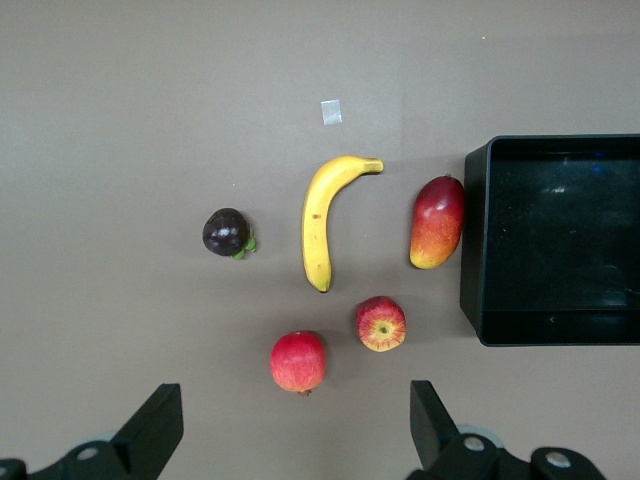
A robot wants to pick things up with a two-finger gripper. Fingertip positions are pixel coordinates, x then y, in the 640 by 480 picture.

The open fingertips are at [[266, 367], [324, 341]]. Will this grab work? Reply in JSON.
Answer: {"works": true}

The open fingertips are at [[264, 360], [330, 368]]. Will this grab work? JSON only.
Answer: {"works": true}

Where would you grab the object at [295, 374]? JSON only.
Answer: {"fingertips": [[265, 353], [331, 366]]}

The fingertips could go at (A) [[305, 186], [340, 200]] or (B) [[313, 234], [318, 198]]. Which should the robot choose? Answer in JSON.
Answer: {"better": "A", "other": "too_narrow"}

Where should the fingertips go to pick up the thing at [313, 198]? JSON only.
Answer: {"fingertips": [[296, 203], [336, 221]]}

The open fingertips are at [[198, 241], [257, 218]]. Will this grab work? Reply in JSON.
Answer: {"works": true}

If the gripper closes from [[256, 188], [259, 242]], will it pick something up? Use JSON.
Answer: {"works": false, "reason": "misses"}

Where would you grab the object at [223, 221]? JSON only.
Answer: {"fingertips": [[213, 204], [244, 260]]}

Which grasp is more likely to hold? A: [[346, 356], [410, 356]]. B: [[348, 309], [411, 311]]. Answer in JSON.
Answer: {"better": "B", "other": "misses"}

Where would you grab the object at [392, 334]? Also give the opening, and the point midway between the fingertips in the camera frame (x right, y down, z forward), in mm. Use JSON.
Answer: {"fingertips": [[350, 329], [410, 310]], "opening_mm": 84, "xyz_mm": [76, 101, 517]}

